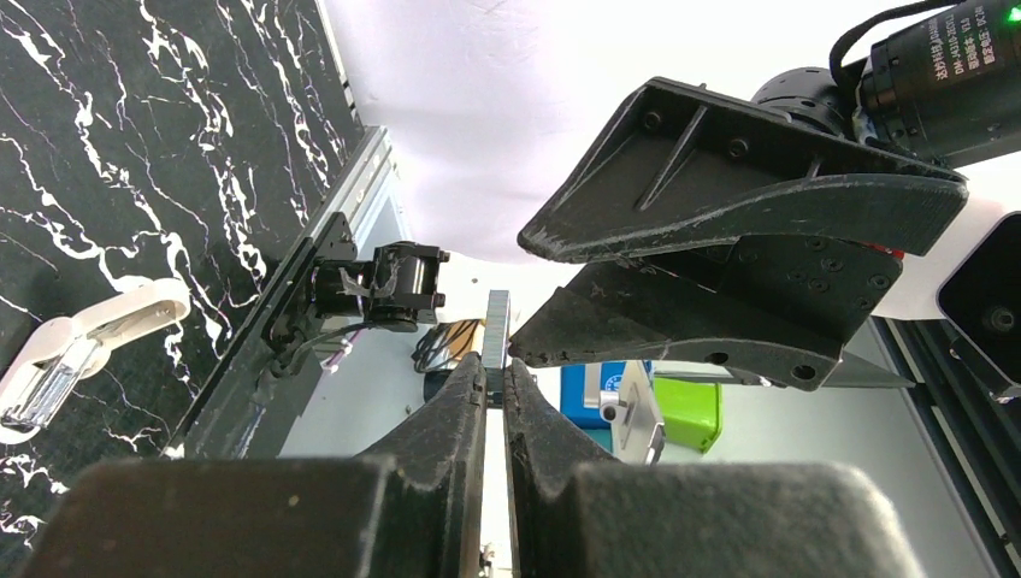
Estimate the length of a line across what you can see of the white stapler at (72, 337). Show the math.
Real size ≈ 3.5 cm
Edges: (57, 318), (98, 370)
Apparent size = √((98 − 57)² + (370 − 318)²) = 66 px
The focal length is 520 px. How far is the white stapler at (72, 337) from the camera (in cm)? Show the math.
Depth = focal length × real size ÷ apparent size = 520 × 3.5 ÷ 66 = 27.6 cm
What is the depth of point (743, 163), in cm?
16.8
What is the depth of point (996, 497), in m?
2.159
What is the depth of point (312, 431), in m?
0.578
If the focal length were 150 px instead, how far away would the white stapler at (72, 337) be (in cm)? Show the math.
Depth = focal length × real size ÷ apparent size = 150 × 3.5 ÷ 66 = 8.0 cm
